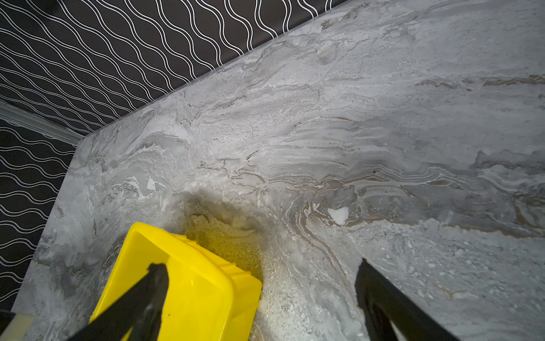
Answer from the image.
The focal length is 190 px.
- Quick sanity check: the surface at (46,76) more than 300mm out from the camera?
- yes
- What's the camera's distance to the surface at (471,145)?
- 178mm
- need distance the surface at (46,76) to the surface at (471,145)
- 848mm
- depth check: the surface at (373,170) beyond the surface at (410,222)?
- yes
- Identify the one closer to the camera: the surface at (323,113) or the surface at (431,144).
- the surface at (431,144)
- The surface at (326,270) is less than 430mm from camera, true?
- yes
- How much is the distance from the surface at (323,113) to the surface at (431,144)?
- 122mm
